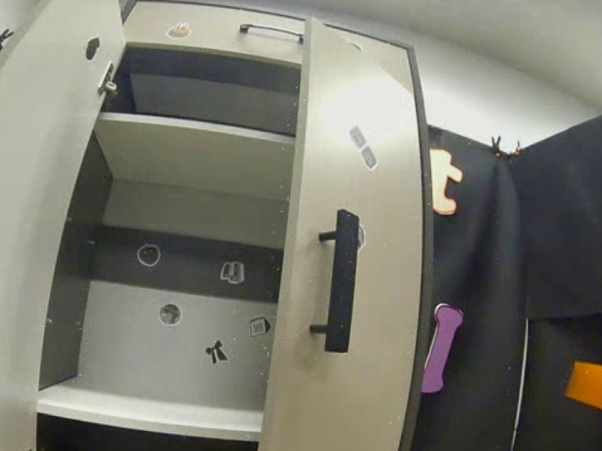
1. Using depth, how far is the spot at x=436, y=32 from the spot at x=231, y=385? (Unit: meters) Round it.
~2.08 m
2. Distance of the spot at x=27, y=76 from the lens? (Unit: meters) Round it.
~0.26 m
3. How far apart, point to point, are the cabinet near x=189, y=268 and the spot at x=275, y=0? (Unit: meters) Round it.
~1.79 m
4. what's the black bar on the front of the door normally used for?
pulling the door open or shut
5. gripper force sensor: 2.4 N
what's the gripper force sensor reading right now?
the gripper force sensor reads 2.4 N.
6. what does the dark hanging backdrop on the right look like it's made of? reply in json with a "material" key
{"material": "fabric"}
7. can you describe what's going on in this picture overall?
a tall light-coloured cabinet with dark edges stands with a door swung open, showing mostly empty shelves with small stickers on the inside. dark fabric hangs to the right, with a few colourful cutout shapes such as a purple one and a cream letter t. the view is tilted and nobody is in sight.
8. Estimate how far from the lens the cabinet near x=189, y=268 is. (Unit: meters) Round it.
~0.68 m
